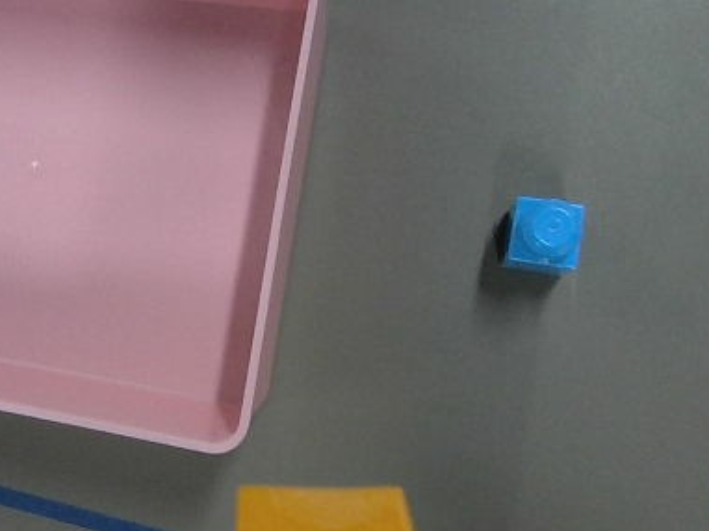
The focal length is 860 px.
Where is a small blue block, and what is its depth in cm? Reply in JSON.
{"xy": [544, 238], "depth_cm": 38.9}
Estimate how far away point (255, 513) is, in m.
0.160
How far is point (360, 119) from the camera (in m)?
0.467
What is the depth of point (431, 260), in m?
0.451
